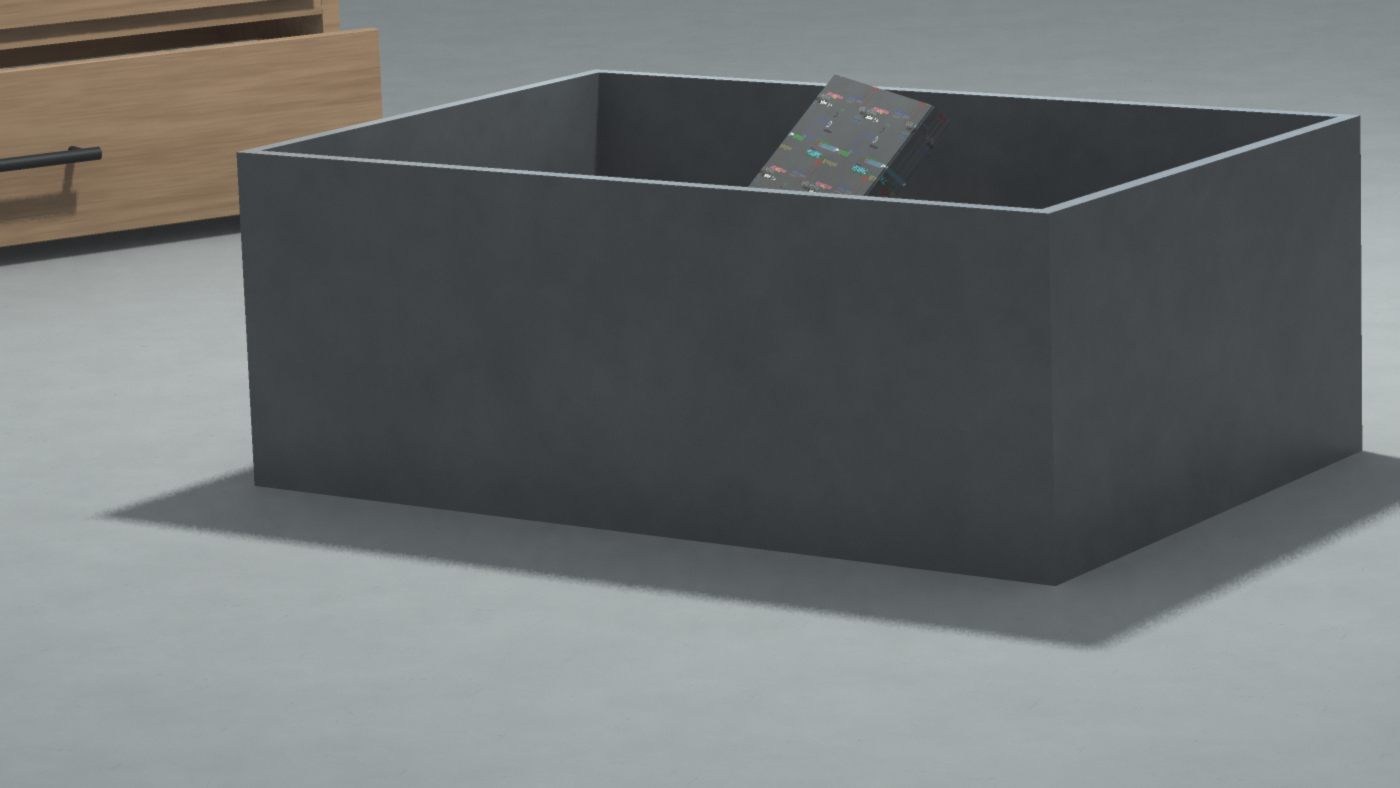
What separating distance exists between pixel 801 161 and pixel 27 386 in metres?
0.679

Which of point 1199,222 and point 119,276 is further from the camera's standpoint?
point 119,276

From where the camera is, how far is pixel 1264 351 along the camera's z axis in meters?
2.967

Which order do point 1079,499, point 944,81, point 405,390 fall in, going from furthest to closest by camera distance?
point 944,81, point 405,390, point 1079,499

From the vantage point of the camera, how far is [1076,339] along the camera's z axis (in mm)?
2767

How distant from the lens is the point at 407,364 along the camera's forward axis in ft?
9.883

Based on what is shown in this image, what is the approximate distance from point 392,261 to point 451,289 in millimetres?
48

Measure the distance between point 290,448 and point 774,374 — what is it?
38.5 cm

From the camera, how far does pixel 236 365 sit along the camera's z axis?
349.9cm

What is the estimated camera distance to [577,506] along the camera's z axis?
9.703 feet

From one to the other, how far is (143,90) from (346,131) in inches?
34.69

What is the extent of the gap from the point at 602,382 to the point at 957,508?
10.17 inches

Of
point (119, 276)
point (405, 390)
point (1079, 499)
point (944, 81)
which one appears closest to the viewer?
point (1079, 499)

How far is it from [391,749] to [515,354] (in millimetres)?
527

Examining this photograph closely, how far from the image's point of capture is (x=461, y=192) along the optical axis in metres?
2.962

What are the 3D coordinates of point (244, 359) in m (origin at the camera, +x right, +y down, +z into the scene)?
(-0.337, -0.025, 3.521)

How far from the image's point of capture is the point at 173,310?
12.218ft

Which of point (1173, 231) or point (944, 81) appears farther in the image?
point (944, 81)

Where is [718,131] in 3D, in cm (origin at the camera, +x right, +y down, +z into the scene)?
(1.3, -18.3, 331.9)

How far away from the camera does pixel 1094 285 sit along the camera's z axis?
109.40 inches

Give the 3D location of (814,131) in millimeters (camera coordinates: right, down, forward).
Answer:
(74, -171, 3095)

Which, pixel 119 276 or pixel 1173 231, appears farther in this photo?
pixel 119 276

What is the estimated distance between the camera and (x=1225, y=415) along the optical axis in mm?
2931
